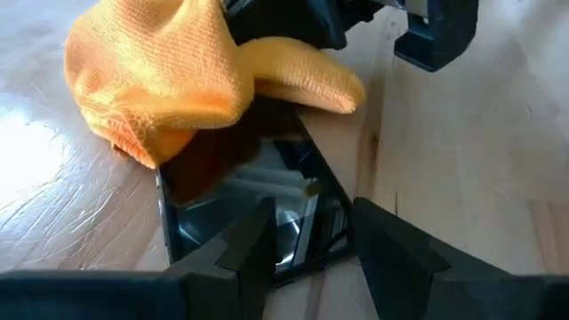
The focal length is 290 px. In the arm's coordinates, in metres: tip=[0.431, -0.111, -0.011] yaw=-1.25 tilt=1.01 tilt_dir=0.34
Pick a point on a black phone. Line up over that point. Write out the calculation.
Black phone: at (236, 209)
Going straight down, the gripper lands at: (312, 221)
Offset right in the picture ≈ -0.031 m
Offset up in the picture ≈ 0.007 m
Picture right, in the arm's axes = (cos(yaw), sin(yaw)) = (cos(-1.25), sin(-1.25)) = (0.315, -0.949)
Picture up, in the arm's axes = (-sin(yaw), cos(yaw)) = (0.949, 0.315)
Move = offset right × picture right + offset up × picture up = -0.031 × (0.315, -0.949) + 0.007 × (0.949, 0.315) = (-0.003, 0.032) m
Target = tip + move = (0.431, -0.111) + (-0.003, 0.032) = (0.428, -0.079) m
Length of the move = √((-0.003)² + 0.032²) = 0.032 m
Lined up before the move (within 0.02 m)? 0.032 ≥ 0.02, so no
